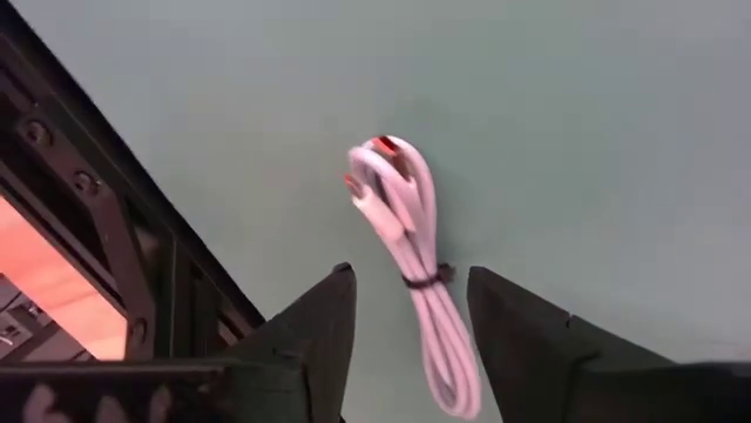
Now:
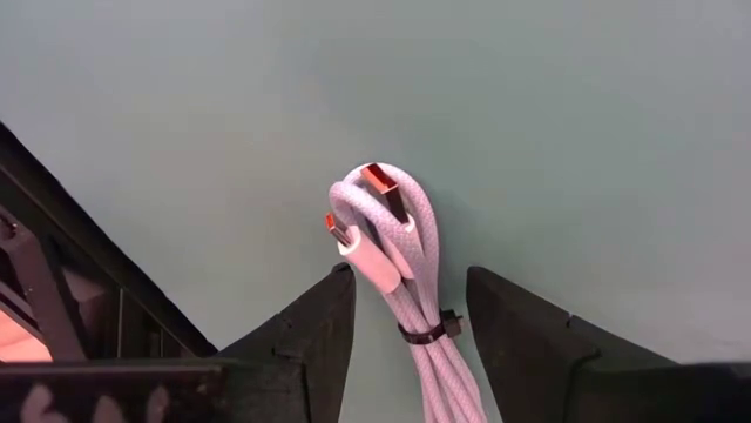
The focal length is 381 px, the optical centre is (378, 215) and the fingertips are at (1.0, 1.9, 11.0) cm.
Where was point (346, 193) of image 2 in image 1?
[361, 154]
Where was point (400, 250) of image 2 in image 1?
[403, 202]
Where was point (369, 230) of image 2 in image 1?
[378, 190]
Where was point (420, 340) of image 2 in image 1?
[419, 284]
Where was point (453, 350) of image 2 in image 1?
[448, 300]
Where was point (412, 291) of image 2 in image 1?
[413, 242]
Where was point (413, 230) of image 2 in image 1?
[414, 189]
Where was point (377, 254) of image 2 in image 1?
[384, 209]
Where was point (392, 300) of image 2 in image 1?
[395, 249]
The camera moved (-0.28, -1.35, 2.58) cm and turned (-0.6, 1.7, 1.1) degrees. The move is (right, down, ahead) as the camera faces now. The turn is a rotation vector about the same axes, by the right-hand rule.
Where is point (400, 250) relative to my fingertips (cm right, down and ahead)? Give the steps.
In image 1: (403, 202)
Lens distortion: small
Corrected for the turn = (403, 202) rotated by (0.6, -1.7, -1.1) degrees = (391, 198)
Shift in y = 198 − 250 = -52 px
Pixels from centre = 198 − 215 = -17 px
Depth = (focal length × move down − pixels from centre × move ahead) ÷ shift = (381 × (-1.35) − (-17) × 2.58) ÷ (-52) = (-514.35 − (-43.86)) ÷ (-52) = -470.49 ÷ (-52) = 9.0 cm
Right of the camera = (x − centre x) × depth ÷ focal length = (400 − 378) × 9.0 ÷ 381 = 0.5 cm
Down from the camera = (y − centre y) × depth ÷ focal length = (250 − 215) × 9.0 ÷ 381 = 0.8 cm
From the fingertips = (right, down, depth) − fingertips = (0.5, 0.8, 9.0) − (1.0, 1.9, 11.0) = (-0.5, -1.1, -2.0) cm
Between the fingers? maybe
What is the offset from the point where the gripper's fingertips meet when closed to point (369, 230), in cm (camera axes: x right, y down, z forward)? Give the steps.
In image 1: (378, 190)
Lens distortion: small
Corrected for the turn = (378, 190) rotated by (0.6, -1.7, -1.1) degrees = (366, 186)
Shift in y = 186 − 230 = -44 px
Pixels from centre = 186 − 215 = -29 px
Depth = (focal length × move down − pixels from centre × move ahead) ÷ shift = (381 × (-1.35) − (-29) × 2.58) ÷ (-44) = (-514.35 − (-74.82)) ÷ (-44) = -439.53 ÷ (-44) = 10.0 cm
Right of the camera = (x − centre x) × depth ÷ focal length = (369 − 378) × 10.0 ÷ 381 = -0.2 cm
Down from the camera = (y − centre y) × depth ÷ focal length = (230 − 215) × 10.0 ÷ 381 = 0.4 cm
From the fingertips = (right, down, depth) − fingertips = (-0.2, 0.4, 10.0) − (1.0, 1.9, 11.0) = (-1.2, -1.5, -1.0) cm
Between the fingers? maybe
